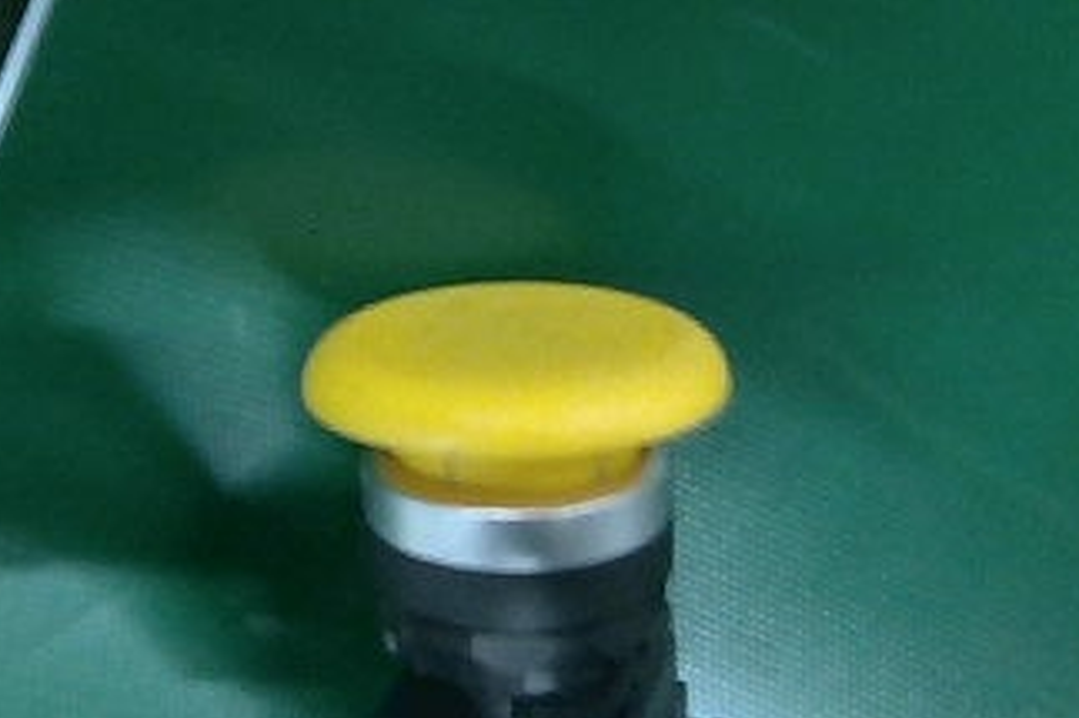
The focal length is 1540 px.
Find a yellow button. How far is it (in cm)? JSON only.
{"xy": [496, 389], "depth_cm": 13.3}
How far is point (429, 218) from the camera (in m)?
0.153
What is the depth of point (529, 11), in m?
0.149
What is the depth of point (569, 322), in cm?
14.4
